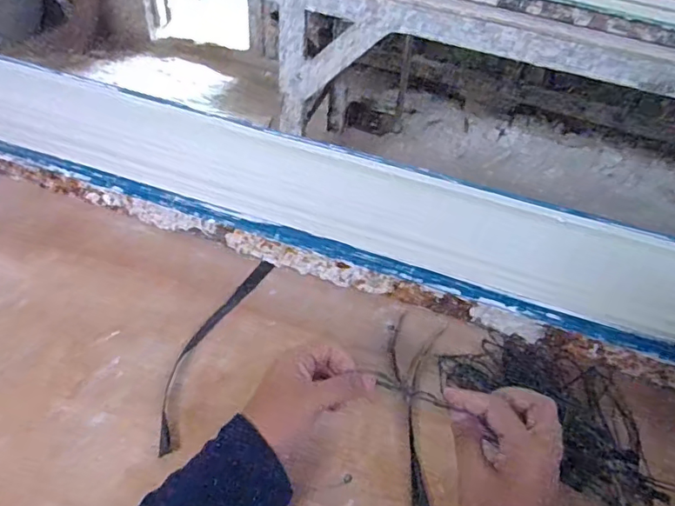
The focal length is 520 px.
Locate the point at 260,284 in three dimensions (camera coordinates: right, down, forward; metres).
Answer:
(-0.085, 0.035, 0.576)

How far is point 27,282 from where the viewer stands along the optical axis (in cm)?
53.8

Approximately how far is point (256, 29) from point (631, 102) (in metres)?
1.734

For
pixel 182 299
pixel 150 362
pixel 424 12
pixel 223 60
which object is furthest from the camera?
pixel 223 60

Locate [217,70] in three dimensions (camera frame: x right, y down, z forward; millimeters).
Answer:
(-598, -904, 2568)

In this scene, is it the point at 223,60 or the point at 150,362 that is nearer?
the point at 150,362

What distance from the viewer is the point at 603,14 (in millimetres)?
1247

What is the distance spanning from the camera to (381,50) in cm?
217.6

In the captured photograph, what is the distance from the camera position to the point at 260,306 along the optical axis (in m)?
0.552

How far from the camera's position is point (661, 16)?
4.020 feet

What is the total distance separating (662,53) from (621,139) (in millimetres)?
1165

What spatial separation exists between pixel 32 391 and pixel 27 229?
0.221m

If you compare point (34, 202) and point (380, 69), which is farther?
point (380, 69)

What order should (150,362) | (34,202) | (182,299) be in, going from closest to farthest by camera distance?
1. (150,362)
2. (182,299)
3. (34,202)

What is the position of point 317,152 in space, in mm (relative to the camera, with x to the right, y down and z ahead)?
(-25, -128, 661)

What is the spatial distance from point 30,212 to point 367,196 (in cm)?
40.0

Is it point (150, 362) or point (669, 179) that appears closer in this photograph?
point (150, 362)

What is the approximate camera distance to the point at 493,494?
34.7 cm

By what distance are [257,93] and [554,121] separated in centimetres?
139.9

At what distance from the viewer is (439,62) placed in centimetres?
233.3

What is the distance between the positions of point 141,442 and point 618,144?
7.878ft

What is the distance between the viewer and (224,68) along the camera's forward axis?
8.471 ft

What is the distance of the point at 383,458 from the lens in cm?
45.4
